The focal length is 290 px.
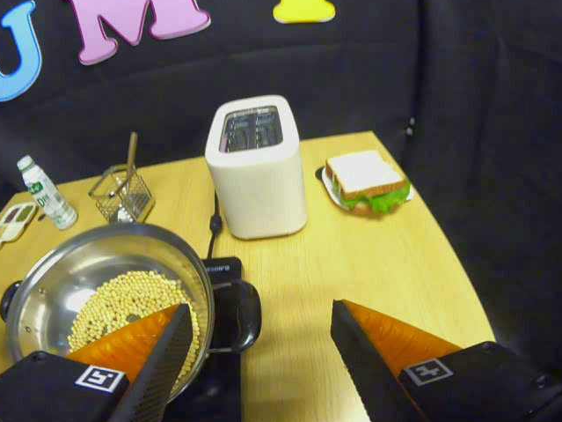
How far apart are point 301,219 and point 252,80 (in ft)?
1.642

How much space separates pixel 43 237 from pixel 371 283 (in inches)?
29.02

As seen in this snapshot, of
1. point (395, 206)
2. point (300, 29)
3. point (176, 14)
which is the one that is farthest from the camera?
point (300, 29)

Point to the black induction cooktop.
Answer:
(212, 417)

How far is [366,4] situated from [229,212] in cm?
72.9

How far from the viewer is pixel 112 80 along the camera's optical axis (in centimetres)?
60.2

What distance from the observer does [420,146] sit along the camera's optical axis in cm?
85.7

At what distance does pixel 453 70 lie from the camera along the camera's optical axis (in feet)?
1.962

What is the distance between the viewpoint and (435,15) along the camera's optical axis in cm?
52.7

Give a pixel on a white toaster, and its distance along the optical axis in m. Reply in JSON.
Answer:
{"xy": [256, 166], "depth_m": 0.333}

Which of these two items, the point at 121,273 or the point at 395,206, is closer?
the point at 121,273

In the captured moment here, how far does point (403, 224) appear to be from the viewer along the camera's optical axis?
16.20 inches

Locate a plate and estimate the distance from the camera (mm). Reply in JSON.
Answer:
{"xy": [330, 188], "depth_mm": 481}

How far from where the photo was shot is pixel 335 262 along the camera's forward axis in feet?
1.269

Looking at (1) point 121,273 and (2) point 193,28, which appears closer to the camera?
(1) point 121,273

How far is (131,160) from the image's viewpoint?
1.593 feet

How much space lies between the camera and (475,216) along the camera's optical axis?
0.732m

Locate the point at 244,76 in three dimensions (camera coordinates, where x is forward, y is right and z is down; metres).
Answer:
(0.673, -0.092, -0.408)

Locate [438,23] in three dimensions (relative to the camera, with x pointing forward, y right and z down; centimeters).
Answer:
(53.9, 47.5, -58.4)

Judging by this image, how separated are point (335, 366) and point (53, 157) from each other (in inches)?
39.83

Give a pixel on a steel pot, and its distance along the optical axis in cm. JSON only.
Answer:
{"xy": [80, 285], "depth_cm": 29.7}
